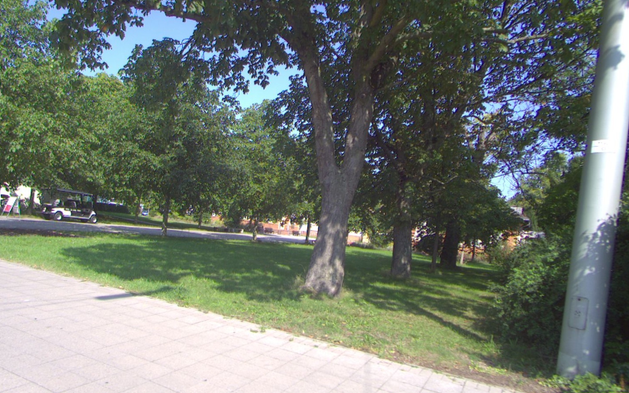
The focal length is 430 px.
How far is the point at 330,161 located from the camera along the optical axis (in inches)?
321

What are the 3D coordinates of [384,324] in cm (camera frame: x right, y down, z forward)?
(102, 181, 638)

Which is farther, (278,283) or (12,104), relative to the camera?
(12,104)

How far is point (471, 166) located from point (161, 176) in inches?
545

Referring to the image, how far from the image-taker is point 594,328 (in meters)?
4.34

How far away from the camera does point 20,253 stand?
9.00 meters

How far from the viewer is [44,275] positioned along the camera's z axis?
278 inches

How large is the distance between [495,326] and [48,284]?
288 inches

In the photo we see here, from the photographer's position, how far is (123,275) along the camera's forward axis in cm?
773

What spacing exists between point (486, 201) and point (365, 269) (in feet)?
21.7

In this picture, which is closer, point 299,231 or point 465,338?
point 465,338

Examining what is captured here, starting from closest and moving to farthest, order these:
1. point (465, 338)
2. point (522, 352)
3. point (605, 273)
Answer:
point (605, 273), point (522, 352), point (465, 338)

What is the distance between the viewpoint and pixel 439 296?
1065 cm

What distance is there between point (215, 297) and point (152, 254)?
6.22 meters

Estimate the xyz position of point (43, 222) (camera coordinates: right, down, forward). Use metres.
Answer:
(-14.41, 1.29, 21.85)

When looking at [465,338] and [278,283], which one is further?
[278,283]

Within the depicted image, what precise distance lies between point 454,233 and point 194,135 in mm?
14273

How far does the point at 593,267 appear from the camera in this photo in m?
4.42

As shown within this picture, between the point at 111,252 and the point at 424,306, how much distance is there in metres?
8.24

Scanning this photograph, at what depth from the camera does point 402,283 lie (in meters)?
12.3

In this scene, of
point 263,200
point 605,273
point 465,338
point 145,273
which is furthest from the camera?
point 263,200

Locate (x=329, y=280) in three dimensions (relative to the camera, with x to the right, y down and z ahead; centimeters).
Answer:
(27, 148, 789)

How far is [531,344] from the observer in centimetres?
623
